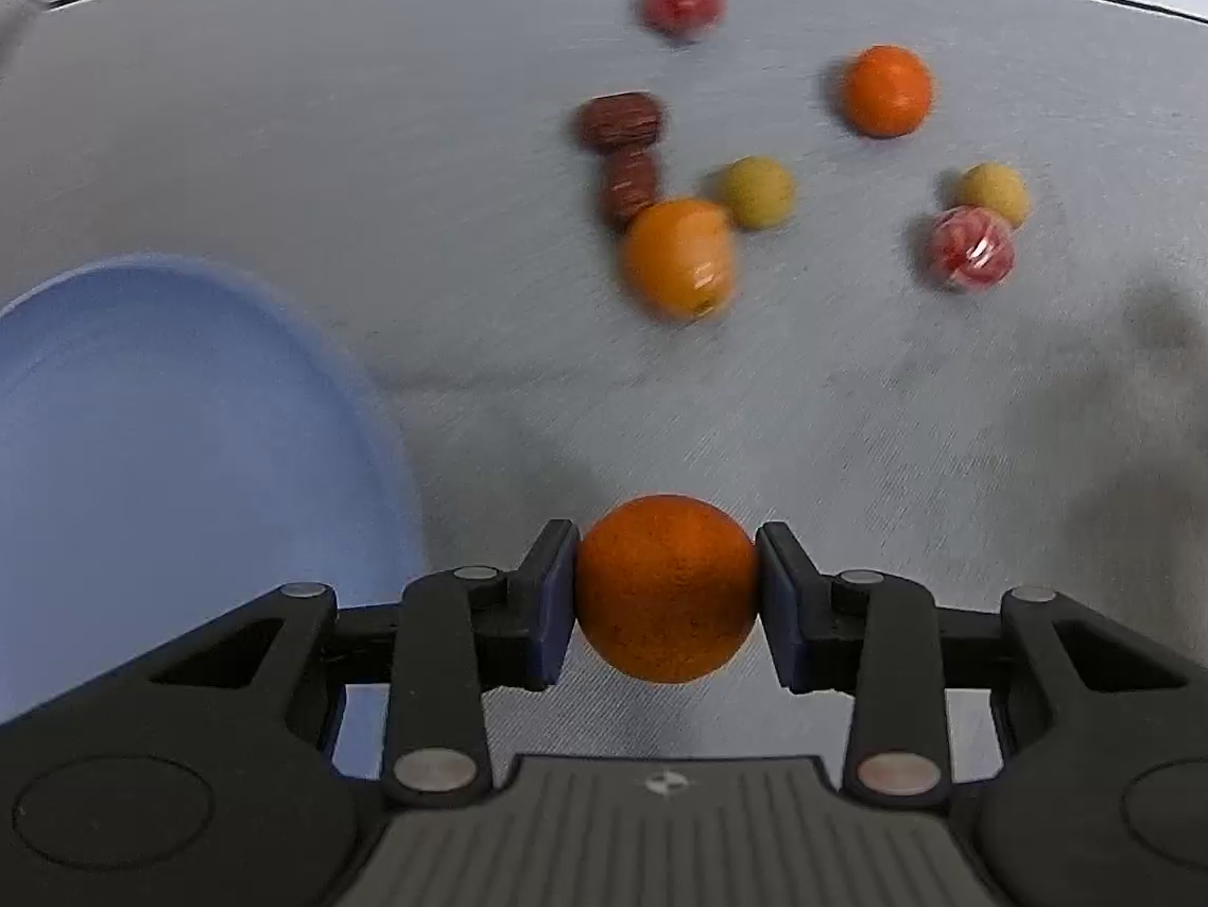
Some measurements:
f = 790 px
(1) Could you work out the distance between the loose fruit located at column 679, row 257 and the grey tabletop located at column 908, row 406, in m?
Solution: Approximately 0.091 metres.
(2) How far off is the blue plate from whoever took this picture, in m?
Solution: Depth: 0.192 metres.
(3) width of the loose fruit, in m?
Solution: I'd put it at 0.036 metres.
